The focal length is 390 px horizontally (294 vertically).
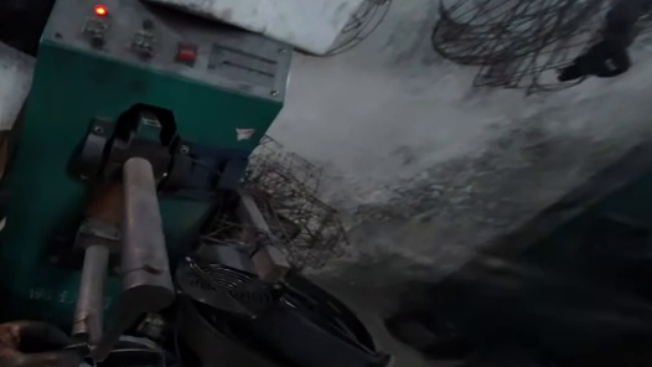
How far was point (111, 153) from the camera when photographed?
0.48 m

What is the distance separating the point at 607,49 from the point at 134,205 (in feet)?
4.45

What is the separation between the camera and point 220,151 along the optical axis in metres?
0.61

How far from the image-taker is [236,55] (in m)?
0.61

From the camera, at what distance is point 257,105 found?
2.011ft

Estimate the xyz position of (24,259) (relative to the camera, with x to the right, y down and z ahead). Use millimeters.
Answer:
(-536, 181, 586)

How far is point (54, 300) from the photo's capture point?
2.237 ft

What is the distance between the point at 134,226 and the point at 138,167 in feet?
0.56

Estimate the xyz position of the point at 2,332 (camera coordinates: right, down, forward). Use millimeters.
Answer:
(-250, 164, 236)

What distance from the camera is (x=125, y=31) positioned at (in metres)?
0.51

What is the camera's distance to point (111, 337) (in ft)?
0.95

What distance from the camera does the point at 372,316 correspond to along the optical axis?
2166 millimetres

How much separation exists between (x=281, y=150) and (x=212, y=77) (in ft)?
3.10

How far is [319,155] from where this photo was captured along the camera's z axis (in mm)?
1634

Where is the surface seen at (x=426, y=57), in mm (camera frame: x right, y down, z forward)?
(260, -511, 1610)

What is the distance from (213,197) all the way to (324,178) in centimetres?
104.2
